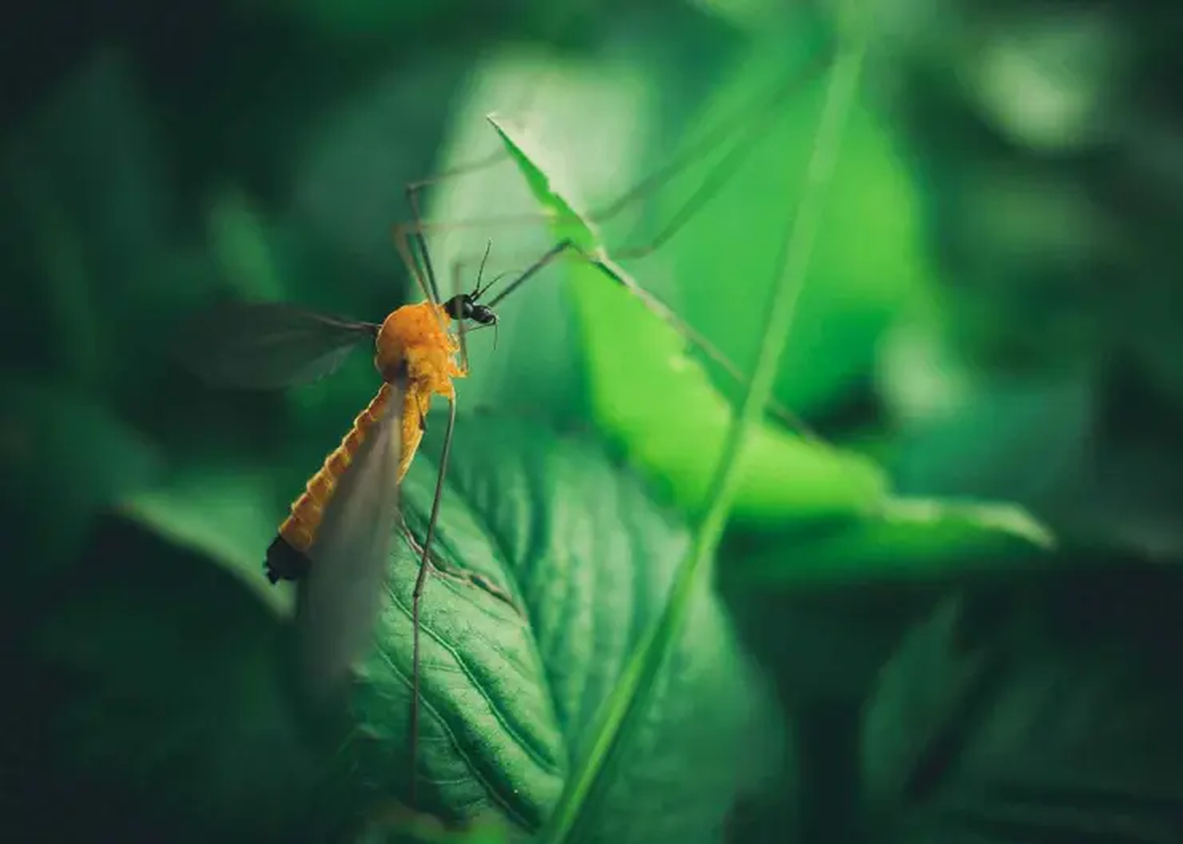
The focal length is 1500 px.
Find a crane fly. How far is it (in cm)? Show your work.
Pixel: (402, 400)
Edges: (267, 573), (817, 61)
Size in the image = √((817 − 267)² + (573 − 61)²) = 751 px
Actual size ≈ 3.9 cm
Depth = focal length × actual size / size in the image = 1500 × 3.9 / 751 = 7.8 cm
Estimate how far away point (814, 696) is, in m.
0.098
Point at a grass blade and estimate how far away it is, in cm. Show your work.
Pixel: (728, 462)
Edges: (568, 840), (862, 27)
Size in the image = √((862 − 568)² + (840 − 27)²) = 865 px
Actual size ≈ 4.8 cm
Depth = focal length × actual size / size in the image = 1500 × 4.8 / 865 = 8.3 cm
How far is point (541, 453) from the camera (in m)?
0.084
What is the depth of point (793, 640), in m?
0.098
